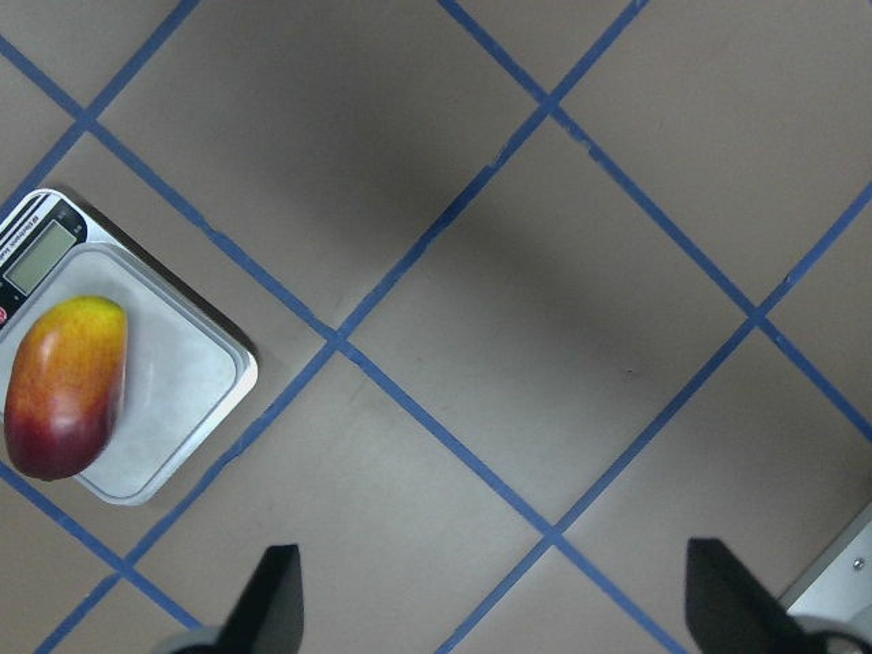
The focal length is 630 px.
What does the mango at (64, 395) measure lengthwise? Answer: Around 0.117 meters
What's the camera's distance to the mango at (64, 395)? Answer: Around 0.383 meters
